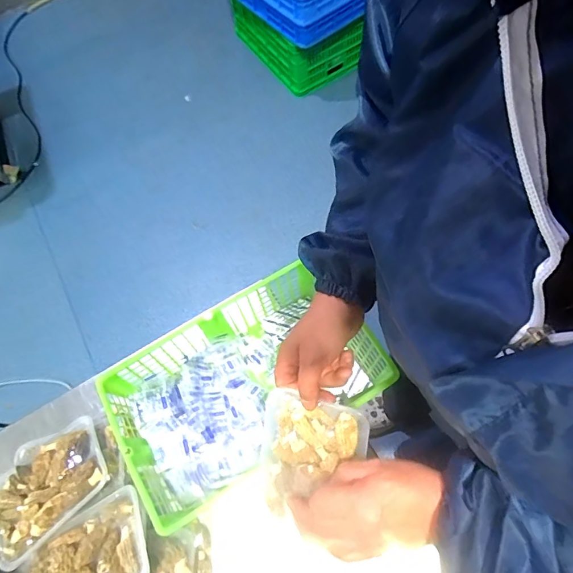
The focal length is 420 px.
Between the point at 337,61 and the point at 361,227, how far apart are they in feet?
5.541

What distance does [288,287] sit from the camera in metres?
0.672

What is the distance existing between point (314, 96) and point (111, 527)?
71.03 inches

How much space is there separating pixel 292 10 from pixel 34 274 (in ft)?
4.611

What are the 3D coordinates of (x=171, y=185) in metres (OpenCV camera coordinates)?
(-0.480, -0.423, 1.733)

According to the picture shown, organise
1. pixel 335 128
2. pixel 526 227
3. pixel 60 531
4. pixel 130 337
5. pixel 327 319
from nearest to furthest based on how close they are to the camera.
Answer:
pixel 526 227, pixel 327 319, pixel 60 531, pixel 130 337, pixel 335 128

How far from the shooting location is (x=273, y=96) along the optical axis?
1.887 meters

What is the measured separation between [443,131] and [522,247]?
78mm

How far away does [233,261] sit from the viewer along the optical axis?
5.092 feet

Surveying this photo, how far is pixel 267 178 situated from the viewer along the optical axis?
1698 millimetres

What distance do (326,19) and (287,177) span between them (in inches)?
23.41

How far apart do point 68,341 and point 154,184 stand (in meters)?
0.706

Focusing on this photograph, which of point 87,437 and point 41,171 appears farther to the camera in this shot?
point 41,171

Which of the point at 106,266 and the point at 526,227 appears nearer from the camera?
the point at 526,227

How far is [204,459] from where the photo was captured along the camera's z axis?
1.787 ft

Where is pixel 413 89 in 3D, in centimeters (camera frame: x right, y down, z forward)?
(6.8, -10.5, 22.1)

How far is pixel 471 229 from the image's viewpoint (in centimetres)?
19.7

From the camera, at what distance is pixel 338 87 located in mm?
1837

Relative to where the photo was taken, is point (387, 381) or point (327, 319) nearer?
point (327, 319)

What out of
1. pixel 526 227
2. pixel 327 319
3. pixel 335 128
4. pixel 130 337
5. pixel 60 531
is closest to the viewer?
pixel 526 227

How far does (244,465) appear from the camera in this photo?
0.550 m

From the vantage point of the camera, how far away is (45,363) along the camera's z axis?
1.486 meters

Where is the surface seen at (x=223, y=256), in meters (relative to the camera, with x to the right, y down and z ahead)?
(-0.236, -0.112, 1.561)
